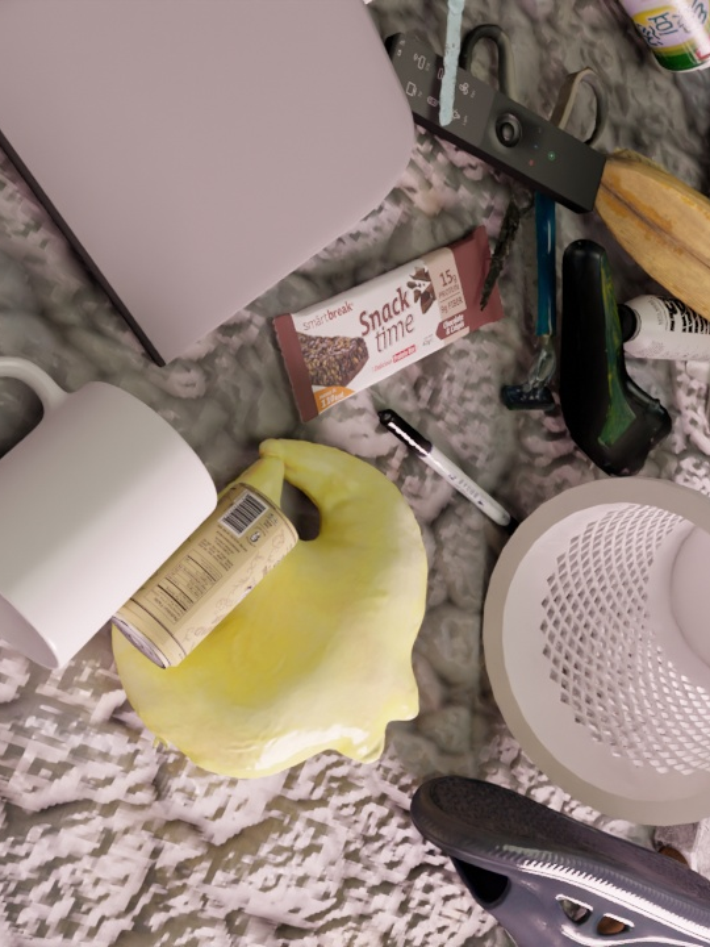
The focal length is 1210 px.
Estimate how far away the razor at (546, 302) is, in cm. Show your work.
Opposite edges: (535, 193), (531, 410)
Real size parallel to the image plane ≈ 12.8 cm
Size in pixels = √((535 − 531)² + (410 − 193)²) = 217 px
Depth = focal length × real size ÷ size in pixels = 1210 × 12.8 ÷ 217 = 71.4 cm
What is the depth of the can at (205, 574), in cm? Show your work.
Opposite edges: (275, 503), (139, 651)
Real size parallel to the image plane ≈ 8.7 cm
Size in pixels = √((275 − 139)² + (651 − 503)²) = 201 px
Depth = focal length × real size ÷ size in pixels = 1210 × 8.7 ÷ 201 = 52.4 cm
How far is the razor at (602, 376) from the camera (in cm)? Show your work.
Opposite edges: (562, 255), (644, 463)
Real size parallel to the image plane ≈ 13.5 cm
Size in pixels = √((644 − 562)² + (463 − 255)²) = 224 px
Depth = focal length × real size ÷ size in pixels = 1210 × 13.5 ÷ 224 = 72.9 cm
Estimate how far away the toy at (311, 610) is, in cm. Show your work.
Opposite edges: (267, 439), (267, 776)
Real size parallel to the image plane ≈ 16.2 cm
Size in pixels = 776 − 439 = 337 px
Depth = focal length × real size ÷ size in pixels = 1210 × 16.2 ÷ 337 = 58.2 cm
